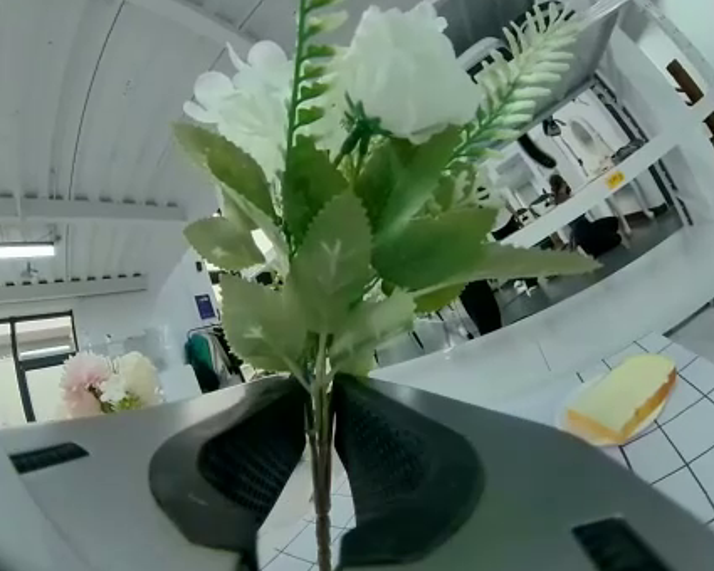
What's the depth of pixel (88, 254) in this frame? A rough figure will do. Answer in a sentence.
Pixel (88, 254) has a depth from the camera of 81 inches.
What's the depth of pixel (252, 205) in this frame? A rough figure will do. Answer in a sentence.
Pixel (252, 205) has a depth from the camera of 4 inches.
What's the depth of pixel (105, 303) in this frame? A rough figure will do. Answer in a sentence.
Pixel (105, 303) has a depth from the camera of 100 inches.
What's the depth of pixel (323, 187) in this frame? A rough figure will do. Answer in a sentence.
Pixel (323, 187) has a depth from the camera of 4 inches.
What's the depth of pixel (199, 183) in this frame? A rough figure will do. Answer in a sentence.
Pixel (199, 183) has a depth from the camera of 86 inches.
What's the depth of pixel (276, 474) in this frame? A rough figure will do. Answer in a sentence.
Pixel (276, 474) has a depth from the camera of 3 inches.
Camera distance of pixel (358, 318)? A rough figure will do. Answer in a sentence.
The z-distance from the camera to pixel (358, 318) is 4 inches.
